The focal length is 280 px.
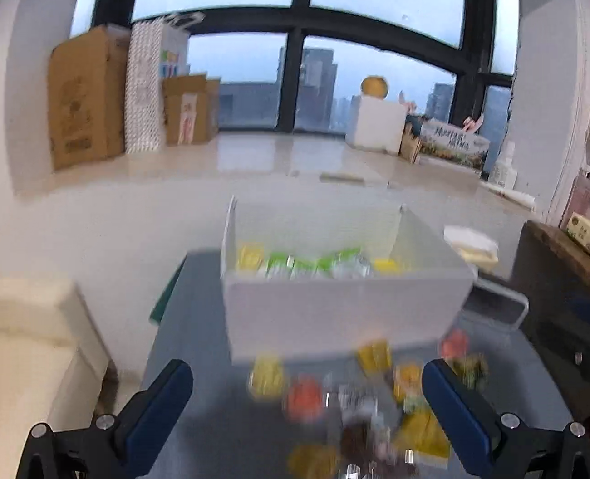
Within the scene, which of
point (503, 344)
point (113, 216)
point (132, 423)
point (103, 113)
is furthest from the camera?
point (103, 113)

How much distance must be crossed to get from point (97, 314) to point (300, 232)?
62.1 cm

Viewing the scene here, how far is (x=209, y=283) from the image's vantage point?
1.331 feet

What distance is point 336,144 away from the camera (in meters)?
0.866

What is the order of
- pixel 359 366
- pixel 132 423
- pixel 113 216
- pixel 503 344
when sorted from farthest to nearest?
pixel 113 216, pixel 503 344, pixel 359 366, pixel 132 423

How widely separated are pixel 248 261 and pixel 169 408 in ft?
1.131

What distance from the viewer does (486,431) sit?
0.050 m

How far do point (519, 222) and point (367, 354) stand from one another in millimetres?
646

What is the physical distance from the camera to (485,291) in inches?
13.74

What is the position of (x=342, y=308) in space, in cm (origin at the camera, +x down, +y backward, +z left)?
(6.6, -26.3, -4.7)

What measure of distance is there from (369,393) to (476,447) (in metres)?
0.236

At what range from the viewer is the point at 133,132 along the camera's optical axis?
646 mm

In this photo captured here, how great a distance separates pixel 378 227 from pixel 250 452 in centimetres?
38.3

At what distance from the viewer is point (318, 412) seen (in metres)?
0.235

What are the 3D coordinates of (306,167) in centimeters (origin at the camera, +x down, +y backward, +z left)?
(-14.6, -55.1, -2.2)

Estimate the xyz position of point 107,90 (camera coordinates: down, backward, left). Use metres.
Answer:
(-0.399, -0.516, 0.474)

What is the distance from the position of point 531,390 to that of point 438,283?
0.782 feet

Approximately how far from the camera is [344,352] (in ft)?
0.993

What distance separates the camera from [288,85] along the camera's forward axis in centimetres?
90.4

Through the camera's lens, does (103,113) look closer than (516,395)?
No

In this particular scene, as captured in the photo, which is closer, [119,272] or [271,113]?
[119,272]

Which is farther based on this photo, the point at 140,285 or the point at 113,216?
the point at 140,285

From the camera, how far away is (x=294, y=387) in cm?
23.8
